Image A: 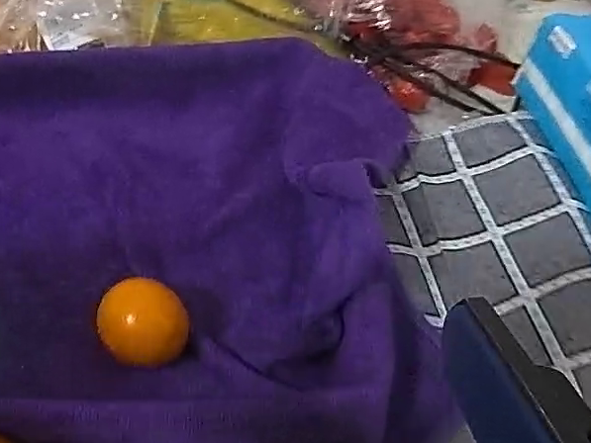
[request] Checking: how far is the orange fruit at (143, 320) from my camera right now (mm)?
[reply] 212 millimetres.
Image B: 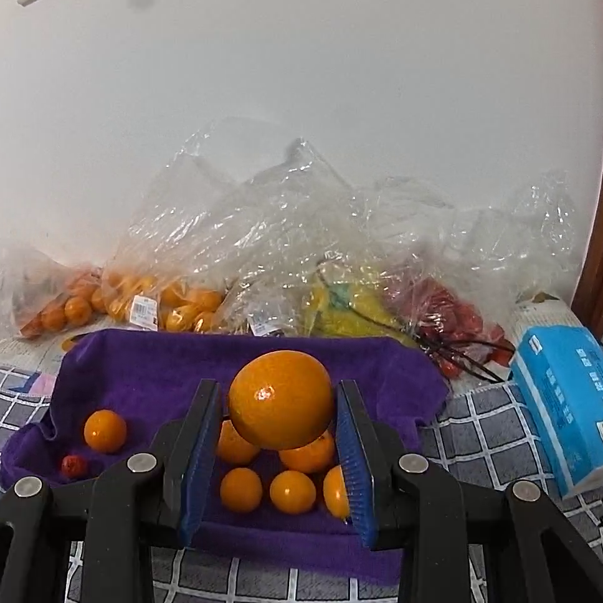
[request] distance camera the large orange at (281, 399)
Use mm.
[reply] 106 millimetres.
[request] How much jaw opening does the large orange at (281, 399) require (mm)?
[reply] 32 millimetres.
